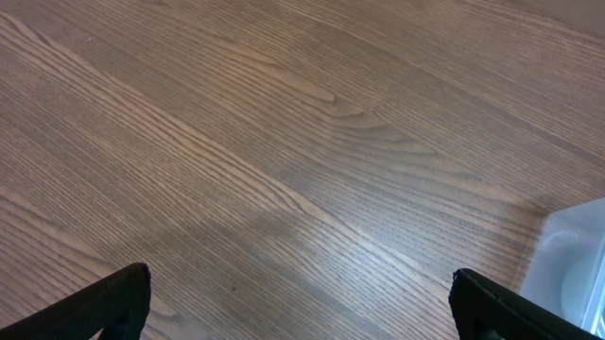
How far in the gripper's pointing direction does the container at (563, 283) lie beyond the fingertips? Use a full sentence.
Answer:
Depth-wise, along the approach, the container at (563, 283) lies in front of the fingers by 15 centimetres.
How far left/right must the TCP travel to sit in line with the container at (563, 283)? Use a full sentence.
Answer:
The left-right offset of the container at (563, 283) with respect to the end effector is 26 centimetres to the right.
